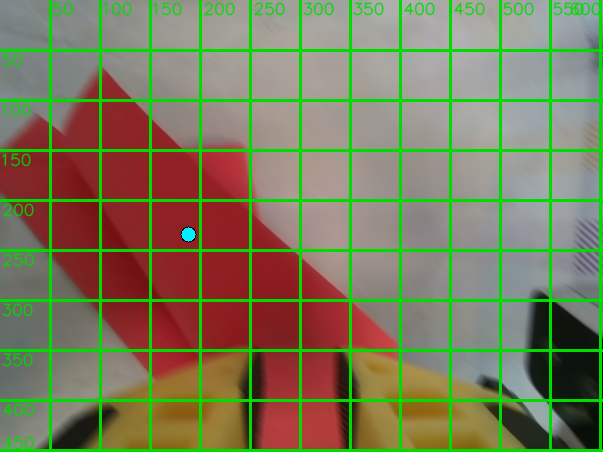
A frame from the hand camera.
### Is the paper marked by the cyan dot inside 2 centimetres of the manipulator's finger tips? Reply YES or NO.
NO.

